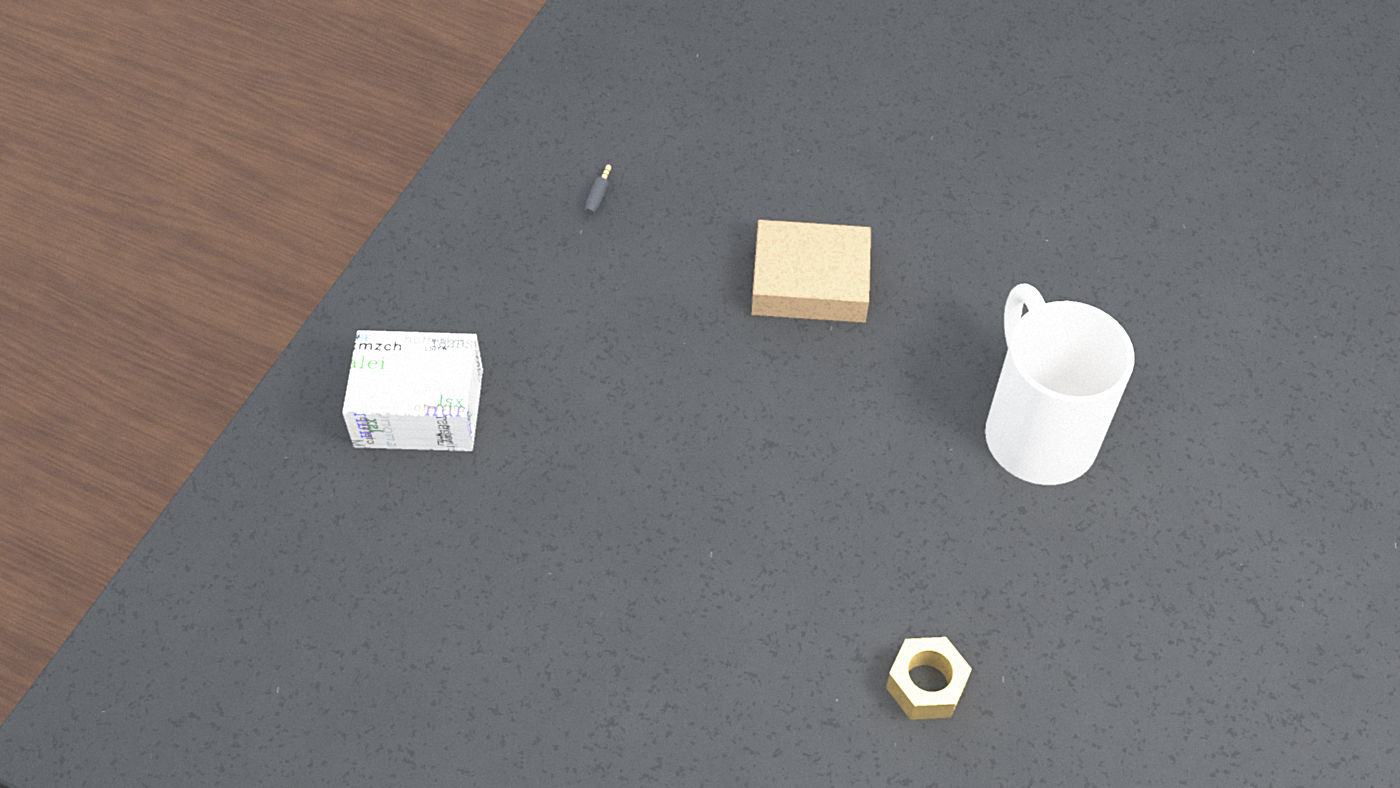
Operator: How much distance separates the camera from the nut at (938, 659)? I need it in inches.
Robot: 35.1 in
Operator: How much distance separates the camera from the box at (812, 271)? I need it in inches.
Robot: 40.3 in
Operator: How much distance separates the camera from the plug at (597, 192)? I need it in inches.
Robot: 42.4 in
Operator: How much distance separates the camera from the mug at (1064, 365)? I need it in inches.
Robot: 38.4 in
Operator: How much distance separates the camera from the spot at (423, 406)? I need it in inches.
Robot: 37.2 in
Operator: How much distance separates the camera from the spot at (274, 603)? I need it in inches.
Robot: 36.2 in
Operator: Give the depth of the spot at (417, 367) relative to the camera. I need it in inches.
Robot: 37.8 in
